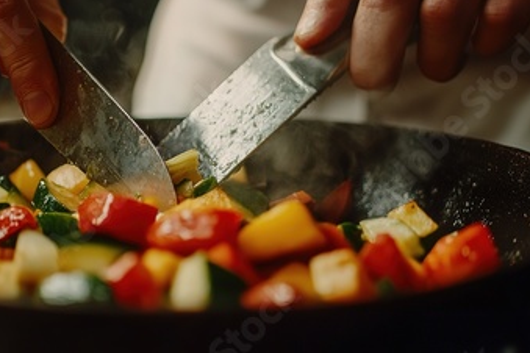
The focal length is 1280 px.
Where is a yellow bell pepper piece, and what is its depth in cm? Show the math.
Position in the image: (282, 233)
Opposite edges: (238, 242), (316, 224)
Span in the image = √((316 - 238)² + (242 - 224)²) = 80 px
Actual span ≈ 2.8 cm
Distance from the camera = focal length · actual span / span in the image = 1280 · 2.8 / 80 = 44.8 cm
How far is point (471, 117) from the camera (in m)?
0.685
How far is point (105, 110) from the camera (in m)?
0.528
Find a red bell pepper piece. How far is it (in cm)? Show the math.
Position in the image: (194, 230)
Opposite edges: (147, 236), (241, 221)
Span in the image = √((241 - 147)² + (236 - 221)²) = 95 px
Actual span ≈ 3.3 cm
Distance from the camera = focal length · actual span / span in the image = 1280 · 3.3 / 95 = 44.5 cm
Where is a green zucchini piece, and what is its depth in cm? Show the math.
Position in the image: (205, 286)
Opposite edges: (172, 283), (244, 289)
Span in the image = √((244 - 172)² + (289 - 283)²) = 72 px
Actual span ≈ 2.3 cm
Distance from the camera = focal length · actual span / span in the image = 1280 · 2.3 / 72 = 40.9 cm
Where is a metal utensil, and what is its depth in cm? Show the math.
Position in the image: (257, 102)
Opposite edges: (164, 156), (349, 30)
Span in the image = √((349 - 164)² + (156 - 30)²) = 224 px
Actual span ≈ 9.6 cm
Distance from the camera = focal length · actual span / span in the image = 1280 · 9.6 / 224 = 54.9 cm
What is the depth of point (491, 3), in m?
0.555
